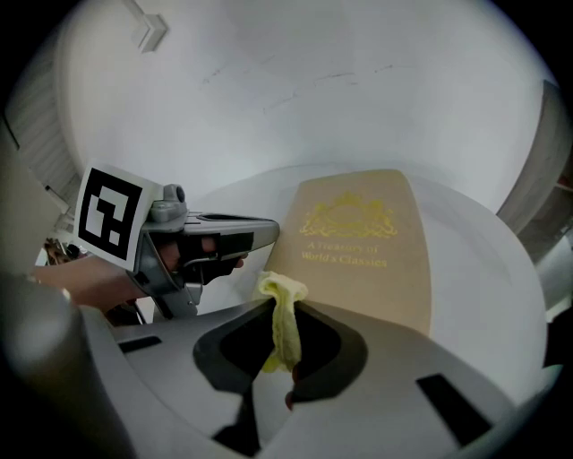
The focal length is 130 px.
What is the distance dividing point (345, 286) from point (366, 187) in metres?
0.120

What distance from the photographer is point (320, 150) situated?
317mm

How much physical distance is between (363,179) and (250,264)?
21.1 cm

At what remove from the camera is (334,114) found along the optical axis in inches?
9.34

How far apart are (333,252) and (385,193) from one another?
0.309 feet

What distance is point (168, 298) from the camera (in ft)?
0.316

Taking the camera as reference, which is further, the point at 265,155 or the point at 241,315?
the point at 265,155

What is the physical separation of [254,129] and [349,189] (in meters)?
0.311

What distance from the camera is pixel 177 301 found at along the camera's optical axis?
103 millimetres

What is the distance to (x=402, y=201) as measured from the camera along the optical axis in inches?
4.59

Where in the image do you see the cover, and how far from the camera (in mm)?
(358, 252), 112 mm

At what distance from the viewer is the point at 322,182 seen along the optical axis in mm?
191

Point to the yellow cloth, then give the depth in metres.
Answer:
(284, 324), 0.089 metres

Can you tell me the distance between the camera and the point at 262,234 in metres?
0.144

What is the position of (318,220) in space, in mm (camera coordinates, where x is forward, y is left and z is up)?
(154, -38, 13)

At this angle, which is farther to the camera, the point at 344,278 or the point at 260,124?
the point at 260,124

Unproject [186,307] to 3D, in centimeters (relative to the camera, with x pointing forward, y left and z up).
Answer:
(11.0, 10.1, -7.9)

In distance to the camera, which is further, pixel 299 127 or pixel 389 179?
pixel 299 127

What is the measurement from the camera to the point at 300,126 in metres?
0.281
